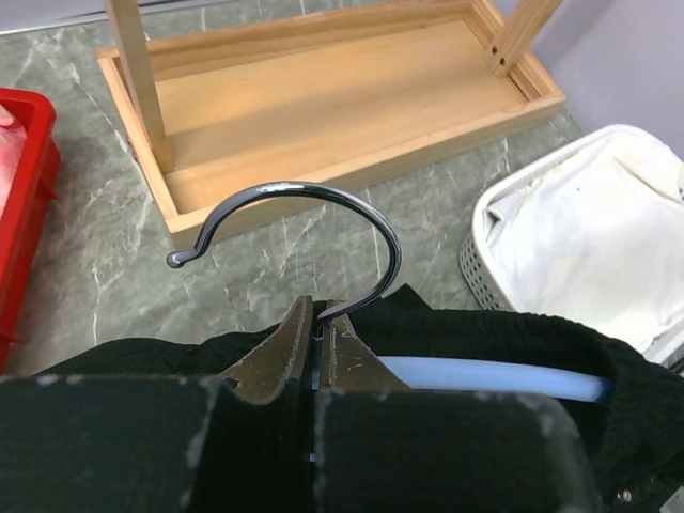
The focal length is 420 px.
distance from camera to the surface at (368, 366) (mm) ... 86
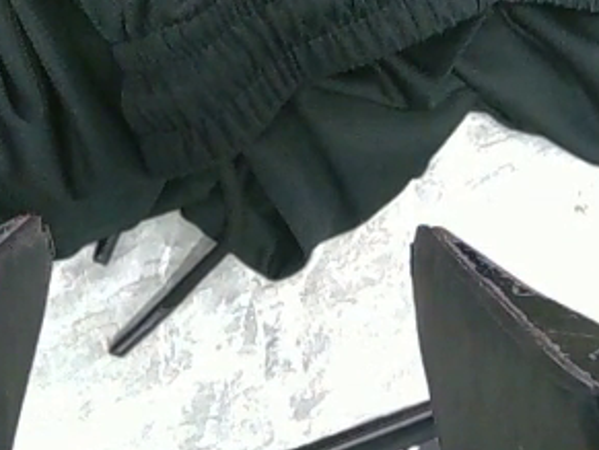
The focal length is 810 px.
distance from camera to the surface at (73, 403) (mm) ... 311
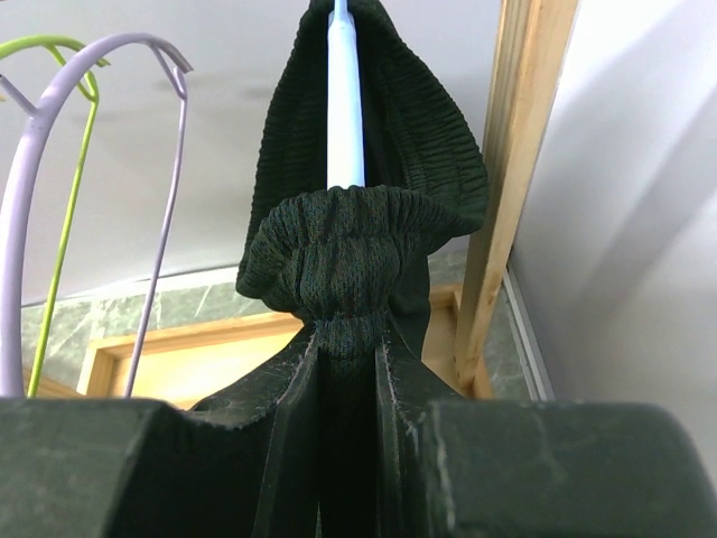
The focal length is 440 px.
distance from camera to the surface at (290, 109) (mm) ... 215
